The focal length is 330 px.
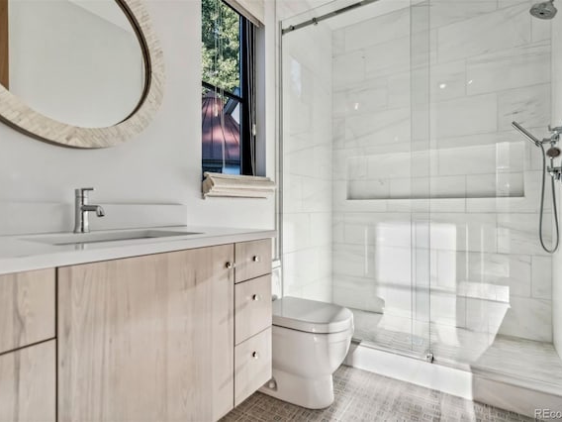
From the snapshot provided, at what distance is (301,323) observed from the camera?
1.61 m

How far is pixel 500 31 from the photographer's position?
206cm

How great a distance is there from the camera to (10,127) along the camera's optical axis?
999 millimetres

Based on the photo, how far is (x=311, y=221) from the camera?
2.50 meters

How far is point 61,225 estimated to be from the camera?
111 cm

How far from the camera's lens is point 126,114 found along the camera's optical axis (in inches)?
50.8

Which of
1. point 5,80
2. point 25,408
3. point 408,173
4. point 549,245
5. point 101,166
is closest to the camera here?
point 25,408

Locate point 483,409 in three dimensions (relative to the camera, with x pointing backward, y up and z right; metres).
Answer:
(-1.64, -0.97, 0.99)

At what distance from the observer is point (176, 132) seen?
152 cm

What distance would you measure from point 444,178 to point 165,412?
201cm

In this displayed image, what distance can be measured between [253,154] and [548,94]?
1.74 m

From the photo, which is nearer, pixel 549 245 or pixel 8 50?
pixel 8 50

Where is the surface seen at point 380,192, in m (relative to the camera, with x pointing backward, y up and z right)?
(-2.44, 0.13, 0.73)

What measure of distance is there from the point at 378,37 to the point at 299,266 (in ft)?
5.87

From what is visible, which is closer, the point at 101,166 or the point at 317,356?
the point at 101,166

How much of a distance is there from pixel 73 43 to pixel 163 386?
3.76 feet

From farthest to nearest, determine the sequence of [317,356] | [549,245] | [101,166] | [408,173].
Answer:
[408,173] > [549,245] > [317,356] > [101,166]

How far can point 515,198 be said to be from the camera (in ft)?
6.46

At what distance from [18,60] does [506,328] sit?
2.62 m

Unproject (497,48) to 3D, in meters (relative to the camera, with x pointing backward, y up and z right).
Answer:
(-2.07, 1.01, 1.35)

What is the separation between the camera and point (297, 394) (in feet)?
5.49

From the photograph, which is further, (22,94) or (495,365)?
(495,365)

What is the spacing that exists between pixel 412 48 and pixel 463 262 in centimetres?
147
